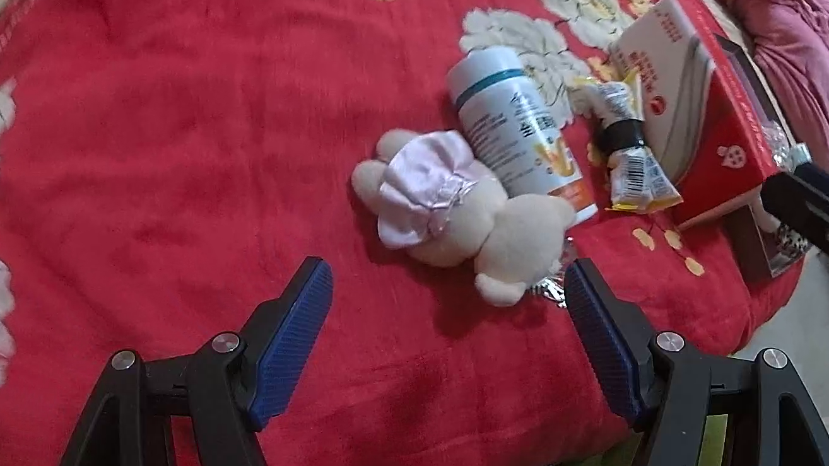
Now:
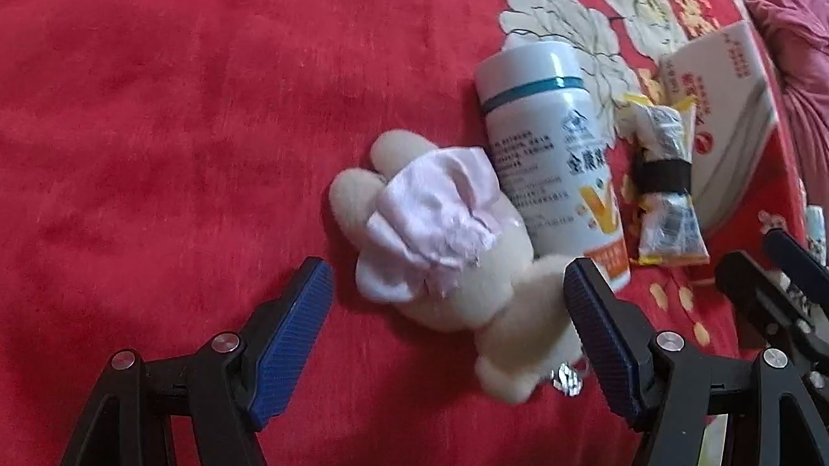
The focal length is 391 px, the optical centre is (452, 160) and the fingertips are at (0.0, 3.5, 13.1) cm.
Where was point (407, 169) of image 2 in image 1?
[402, 150]
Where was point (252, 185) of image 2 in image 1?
[296, 183]
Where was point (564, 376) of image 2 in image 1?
[553, 289]
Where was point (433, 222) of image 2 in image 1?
[425, 181]
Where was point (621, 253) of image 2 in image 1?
[581, 191]
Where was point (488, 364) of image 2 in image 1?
[485, 278]
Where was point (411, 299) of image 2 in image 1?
[420, 242]
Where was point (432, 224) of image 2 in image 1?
[425, 183]
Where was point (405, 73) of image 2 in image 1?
[394, 92]
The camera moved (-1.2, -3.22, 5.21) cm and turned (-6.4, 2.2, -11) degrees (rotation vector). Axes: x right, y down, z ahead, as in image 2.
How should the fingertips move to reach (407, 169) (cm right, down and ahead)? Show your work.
In image 1: (402, 150)
Lens distortion: small
Corrected for the turn = (402, 150) rotated by (6.4, -2.2, 11) degrees = (393, 95)
Parallax in y = 95 − 169 = -74 px
Pixels from centre = 95 − 160 = -65 px
Depth = (focal length × move down − pixels from centre × move ahead) / parallax = (391 × (-3.22) − (-65) × 5.21) / (-74) = (-1259.02 − (-338.65)) / (-74) = -920.37 / (-74) = 12.4 cm
Right of the camera = (x − centre x) × depth / focal length = (407 − 452) × 12.4 / 391 = -1.4 cm
Down from the camera = (y − centre y) × depth / focal length = (169 − 160) × 12.4 / 391 = 0.3 cm
From the fingertips = (right, down, depth) − fingertips = (-1.4, 0.3, 12.4) − (0.0, 3.5, 13.1) = (-1.4, -3.2, -0.7) cm
Between the fingers? no
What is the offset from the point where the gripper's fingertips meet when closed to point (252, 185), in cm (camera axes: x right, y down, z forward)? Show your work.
In image 1: (296, 183)
Lens distortion: large, but it mostly cancels out here
Corrected for the turn = (296, 183) rotated by (6.4, -2.2, 11) degrees = (280, 107)
Parallax in y = 107 − 185 = -78 px
Pixels from centre = 107 − 160 = -53 px
Depth = (focal length × move down − pixels from centre × move ahead) / parallax = (391 × (-3.22) − (-53) × 5.21) / (-78) = (-1259.02 − (-276.13)) / (-78) = -982.89 / (-78) = 12.6 cm
Right of the camera ≈ -7.1 cm
Down from the camera ≈ 0.9 cm
From the fingertips = (right, down, depth) − fingertips = (-7.1, 0.9, 12.6) − (0.0, 3.5, 13.1) = (-7.1, -2.6, -0.5) cm
Between the fingers? no
